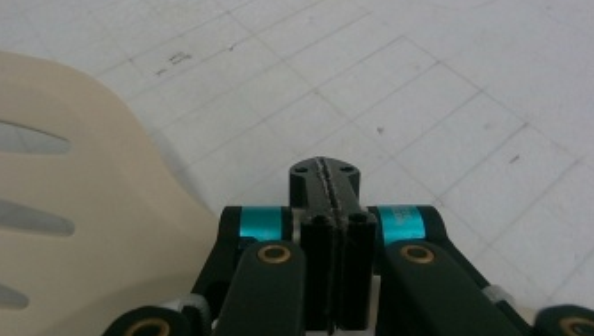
Out of the surface at 319,130 and the surface at 408,271, closest to the camera is the surface at 408,271.
The distance between the camera and the surface at 374,274 comes out to 7.8 cm.
In this image, the depth of the surface at 91,288 is roughly 8.8 cm.
The actual distance between the surface at 473,29 and the surface at 319,130 is close to 8.6 cm.
